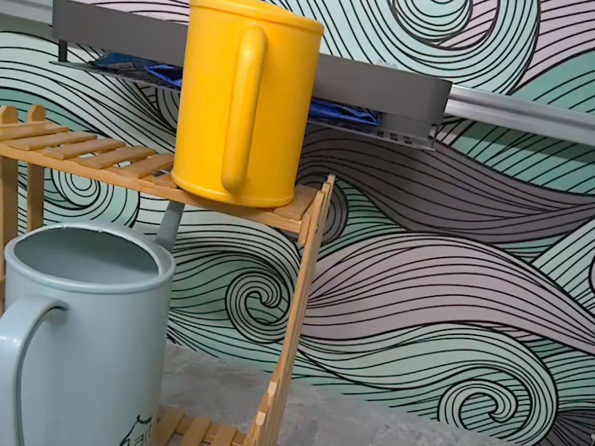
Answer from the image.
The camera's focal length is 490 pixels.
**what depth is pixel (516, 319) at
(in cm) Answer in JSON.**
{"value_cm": 63.4}

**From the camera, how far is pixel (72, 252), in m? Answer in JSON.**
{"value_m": 0.350}

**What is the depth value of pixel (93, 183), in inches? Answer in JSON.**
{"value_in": 27.3}

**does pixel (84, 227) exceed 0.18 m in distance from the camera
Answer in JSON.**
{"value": true}

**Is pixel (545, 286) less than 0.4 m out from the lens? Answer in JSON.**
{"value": false}

